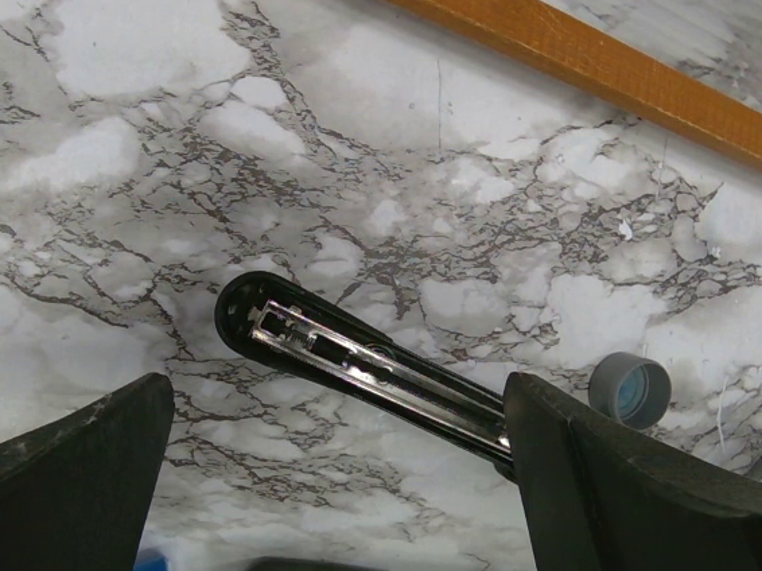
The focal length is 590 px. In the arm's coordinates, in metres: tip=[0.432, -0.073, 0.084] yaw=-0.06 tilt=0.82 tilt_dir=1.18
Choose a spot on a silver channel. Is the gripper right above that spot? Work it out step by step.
Silver channel: at (306, 329)
Going straight down, the gripper lands at: (292, 350)
Gap right in the picture ≈ 0.005 m
Gap up in the picture ≈ 0.007 m
Picture right, in the arm's axes = (cos(yaw), sin(yaw)) = (cos(-0.06), sin(-0.06)) = (0.998, -0.060)
Picture up, in the arm's axes = (-sin(yaw), cos(yaw)) = (0.060, 0.998)
Move = gap right × picture right + gap up × picture up = 0.005 × (0.998, -0.060) + 0.007 × (0.060, 0.998) = (0.005, 0.007) m
Goal = tip + move = (0.432, -0.073) + (0.005, 0.007) = (0.437, -0.066) m
Distance to move = √(0.005² + 0.007²) = 0.009 m
Lined up (within 0.02 m)? 0.009 < 0.02, so yes
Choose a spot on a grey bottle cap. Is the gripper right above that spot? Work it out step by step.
Grey bottle cap: at (630, 385)
Going straight down, the gripper lands at: (292, 350)
Gap right in the picture ≈ 0.149 m
Gap up in the picture ≈ -0.025 m
Picture right, in the arm's axes = (cos(yaw), sin(yaw)) = (cos(-0.06), sin(-0.06)) = (0.998, -0.060)
Picture up, in the arm's axes = (-sin(yaw), cos(yaw)) = (0.060, 0.998)
Move = gap right × picture right + gap up × picture up = 0.149 × (0.998, -0.060) + (-0.025) × (0.060, 0.998) = (0.147, -0.034) m
Goal = tip + move = (0.432, -0.073) + (0.147, -0.034) = (0.579, -0.107) m
Distance to move = √(0.147² + (-0.034)²) = 0.151 m
Lined up (within 0.02 m)? 0.151 ≥ 0.02, so no
